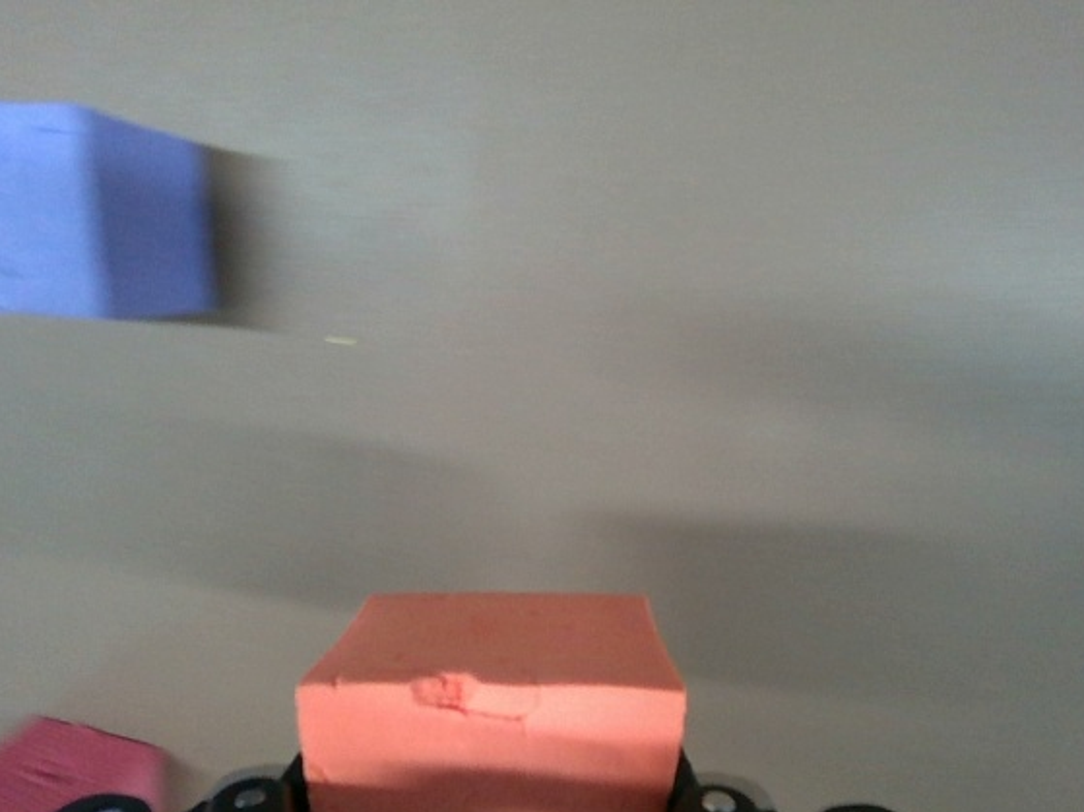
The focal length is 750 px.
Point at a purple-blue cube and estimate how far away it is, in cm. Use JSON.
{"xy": [70, 208], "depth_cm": 21.4}
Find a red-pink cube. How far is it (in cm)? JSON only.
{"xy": [30, 795], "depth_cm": 29.8}
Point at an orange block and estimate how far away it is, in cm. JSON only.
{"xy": [489, 727], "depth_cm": 11.5}
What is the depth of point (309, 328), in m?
0.276
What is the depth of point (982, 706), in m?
0.285
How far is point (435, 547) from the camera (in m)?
0.293
